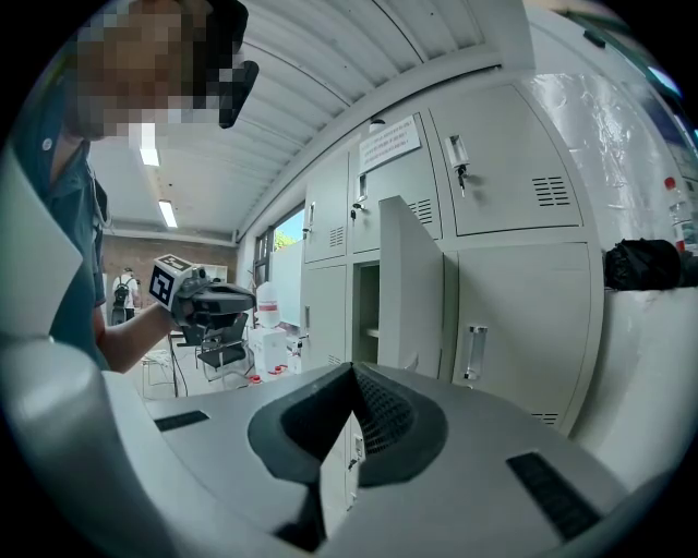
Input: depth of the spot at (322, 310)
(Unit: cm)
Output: 61.2
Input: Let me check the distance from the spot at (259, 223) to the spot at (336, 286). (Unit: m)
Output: 3.294
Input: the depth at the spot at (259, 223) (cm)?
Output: 304.9
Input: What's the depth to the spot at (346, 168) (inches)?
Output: 22.5
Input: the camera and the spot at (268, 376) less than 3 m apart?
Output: Yes
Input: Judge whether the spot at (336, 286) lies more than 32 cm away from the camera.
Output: Yes
